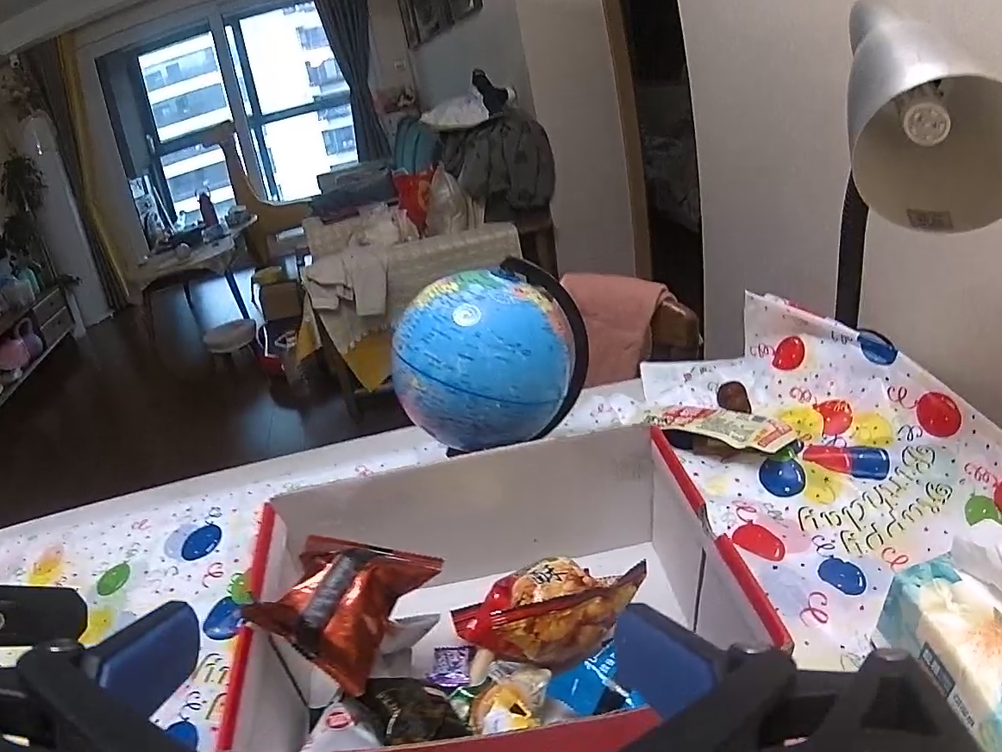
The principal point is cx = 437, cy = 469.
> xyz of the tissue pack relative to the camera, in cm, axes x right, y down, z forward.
(30.5, 9.0, 26.6)
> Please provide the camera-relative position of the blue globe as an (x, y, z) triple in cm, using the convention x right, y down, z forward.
(4.8, -7.7, 42.4)
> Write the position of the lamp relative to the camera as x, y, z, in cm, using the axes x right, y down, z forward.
(33.2, -17.8, 28.8)
